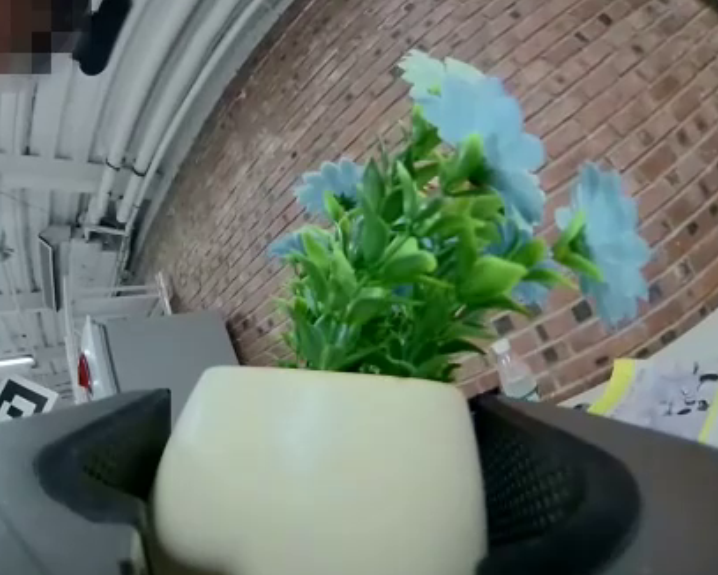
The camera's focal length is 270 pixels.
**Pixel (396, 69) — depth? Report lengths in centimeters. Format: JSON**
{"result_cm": 30.0}

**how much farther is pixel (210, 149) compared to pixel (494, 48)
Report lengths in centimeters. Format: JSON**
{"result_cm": 36.7}

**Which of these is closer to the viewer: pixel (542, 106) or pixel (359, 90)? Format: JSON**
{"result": "pixel (542, 106)"}

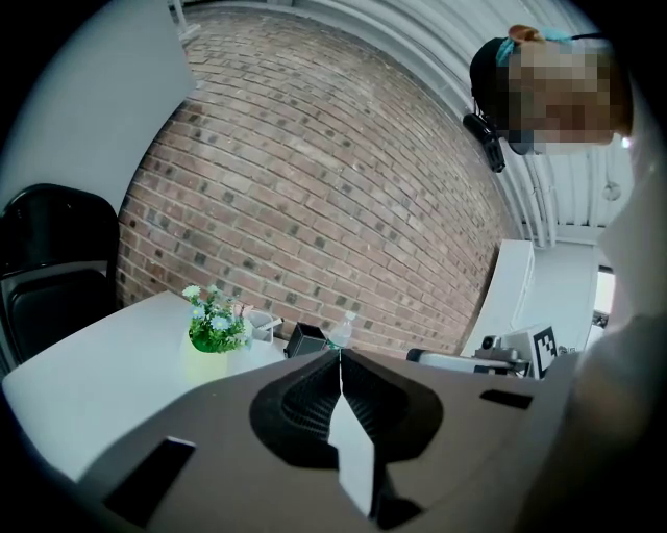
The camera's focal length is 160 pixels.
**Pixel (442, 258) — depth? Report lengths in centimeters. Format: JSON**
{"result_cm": 78.1}

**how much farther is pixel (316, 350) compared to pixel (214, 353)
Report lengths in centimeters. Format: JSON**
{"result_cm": 22.0}

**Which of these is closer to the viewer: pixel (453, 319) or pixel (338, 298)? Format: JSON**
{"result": "pixel (338, 298)"}

